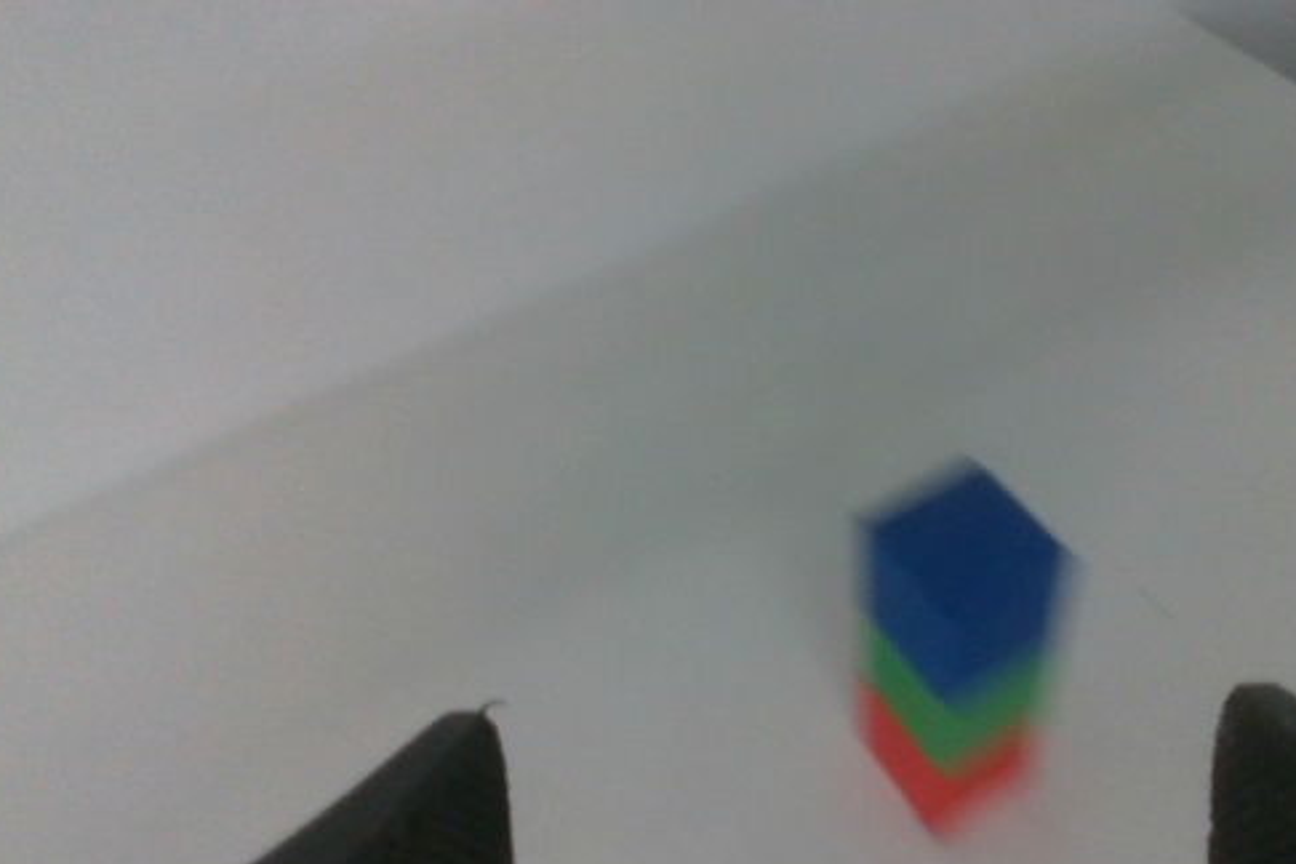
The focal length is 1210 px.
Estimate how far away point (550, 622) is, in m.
0.57
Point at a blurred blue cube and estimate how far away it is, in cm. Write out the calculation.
Pixel: (964, 572)
Edge pixels: (914, 491), (1012, 662)
Apparent size = sqrt((1012 - 914)^2 + (662 - 491)^2) = 197 px
Actual size: about 6.7 cm
Depth = focal length * actual size / apparent size = 1210 * 6.7 / 197 = 41.2 cm
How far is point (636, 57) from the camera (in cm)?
64.2
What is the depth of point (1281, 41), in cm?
98.6
